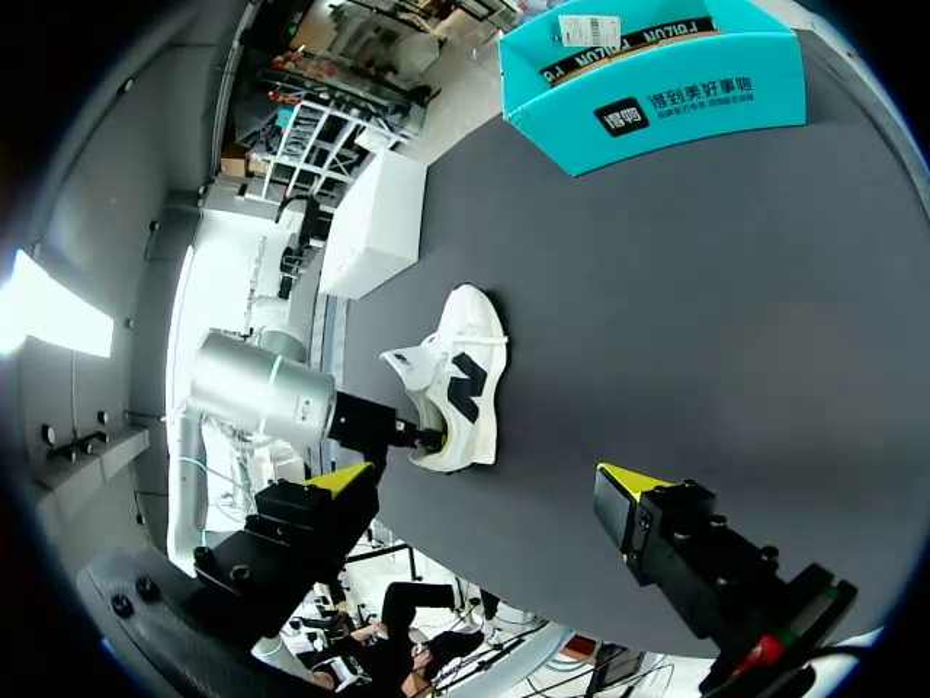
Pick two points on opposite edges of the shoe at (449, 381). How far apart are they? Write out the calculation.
True size ≈ 14.6 cm
Endpoints: (409, 394), (505, 365)
Size in the image = √((505 − 409)² + (394 − 365)²) = 100 px
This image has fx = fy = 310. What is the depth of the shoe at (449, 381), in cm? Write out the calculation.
Depth = focal length × true size / size in the image = 310 × 14.6 / 100 = 45.3 cm
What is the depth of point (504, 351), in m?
0.451
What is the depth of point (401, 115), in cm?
251.9
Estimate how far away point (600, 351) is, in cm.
35.6
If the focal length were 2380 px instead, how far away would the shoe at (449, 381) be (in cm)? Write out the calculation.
Depth = focal length × true size / size in the image = 2380 × 14.6 / 100 = 347.5 cm
